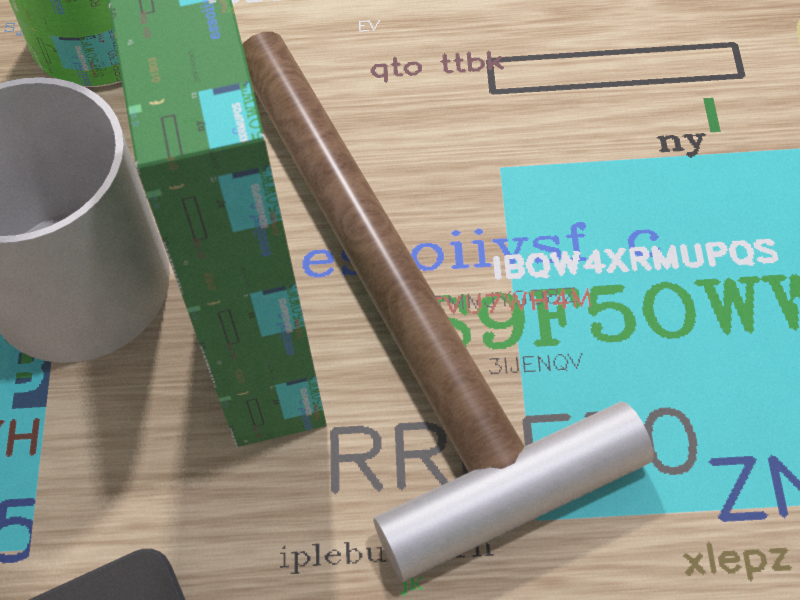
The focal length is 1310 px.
1. What depth does the camera see the box @ (218, 208) at? Answer in a sentence.
It's about 0.410 m away.
2. How much distance separates the camera from the spot at pixel (593, 465)? Tell me briefly.
0.508 m.
3. Could you estimate how far the hammer @ (437, 357) is from the camera? Tell me briefly.
Roughly 0.535 m.
